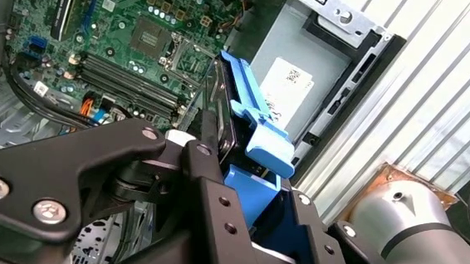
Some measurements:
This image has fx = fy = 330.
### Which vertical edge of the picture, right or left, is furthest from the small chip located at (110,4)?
right

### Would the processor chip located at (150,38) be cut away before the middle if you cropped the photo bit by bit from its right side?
no

